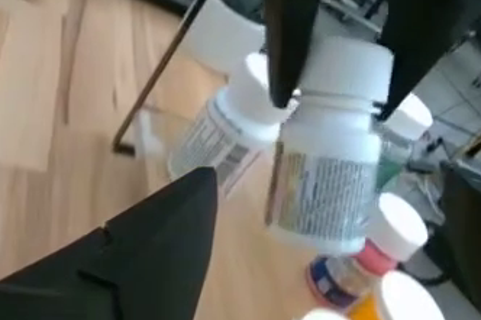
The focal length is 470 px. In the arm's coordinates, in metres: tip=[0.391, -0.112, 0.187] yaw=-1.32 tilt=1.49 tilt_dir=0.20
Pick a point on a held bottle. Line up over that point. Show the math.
Held bottle: pixel (331, 154)
Spot straight below the gripper: below the image
Error right in the image ≈ 0.008 m
Error up in the image ≈ 0.033 m
Image right, in the arm's axes = (cos(yaw), sin(yaw)) = (cos(-1.32), sin(-1.32)) = (0.248, -0.969)
Image up, in the arm's axes = (-sin(yaw), cos(yaw)) = (0.969, 0.248)
Move = error right × image right + error up × image up = 0.008 × (0.248, -0.969) + 0.033 × (0.969, 0.248) = (0.034, 0.000) m
New position = tip + move = (0.391, -0.112) + (0.034, 0.000) = (0.425, -0.112) m
Length of the move = √(0.034² + 0.000²) = 0.034 m
Lined up before the move (within 0.02 m)? 0.034 ≥ 0.02, so no
